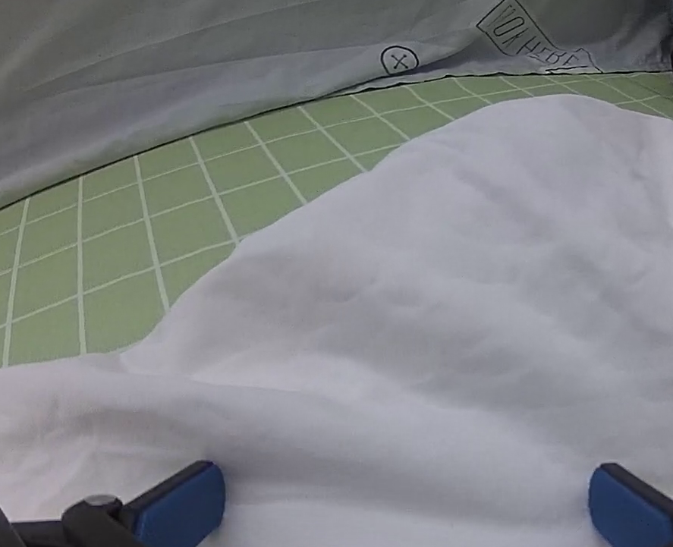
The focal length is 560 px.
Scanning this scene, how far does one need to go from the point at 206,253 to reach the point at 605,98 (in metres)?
0.301

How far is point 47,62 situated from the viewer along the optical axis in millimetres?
321

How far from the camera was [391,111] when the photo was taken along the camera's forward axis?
356mm

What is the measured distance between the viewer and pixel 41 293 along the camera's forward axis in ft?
0.793

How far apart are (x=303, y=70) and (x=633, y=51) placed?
0.956 feet

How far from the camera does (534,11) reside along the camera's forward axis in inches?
15.51

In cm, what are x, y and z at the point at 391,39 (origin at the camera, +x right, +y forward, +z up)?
(3.7, 39.4, 17.4)

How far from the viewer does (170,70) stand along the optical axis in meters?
0.360

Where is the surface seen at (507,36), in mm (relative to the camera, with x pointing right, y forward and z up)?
(128, 405, 189)

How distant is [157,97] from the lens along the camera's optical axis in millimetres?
359

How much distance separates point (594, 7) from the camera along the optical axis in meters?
0.402

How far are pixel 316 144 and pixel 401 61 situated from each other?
122 mm

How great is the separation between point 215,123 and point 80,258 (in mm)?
143

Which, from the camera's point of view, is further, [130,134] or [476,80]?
[476,80]

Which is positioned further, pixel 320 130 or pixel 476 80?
pixel 476 80

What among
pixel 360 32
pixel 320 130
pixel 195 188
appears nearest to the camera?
pixel 195 188

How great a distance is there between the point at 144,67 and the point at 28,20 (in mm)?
90

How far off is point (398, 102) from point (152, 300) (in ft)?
0.723

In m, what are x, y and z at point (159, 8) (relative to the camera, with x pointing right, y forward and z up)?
(-0.121, 0.335, 0.176)

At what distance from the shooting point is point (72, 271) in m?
0.251

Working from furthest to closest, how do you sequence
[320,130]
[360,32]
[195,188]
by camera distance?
[360,32], [320,130], [195,188]

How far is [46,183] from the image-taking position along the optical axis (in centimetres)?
32.9
